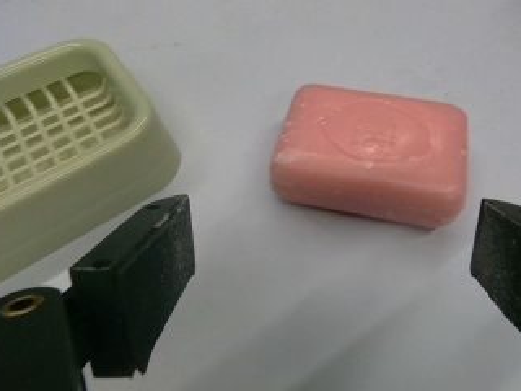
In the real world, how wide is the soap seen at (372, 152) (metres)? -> About 0.053 m.
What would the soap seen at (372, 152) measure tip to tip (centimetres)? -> About 7.4 cm.
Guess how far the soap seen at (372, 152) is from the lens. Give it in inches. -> About 5.4 in.
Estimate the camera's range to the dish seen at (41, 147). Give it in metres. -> About 0.159 m.
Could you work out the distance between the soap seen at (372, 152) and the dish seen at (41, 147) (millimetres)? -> About 147 mm.
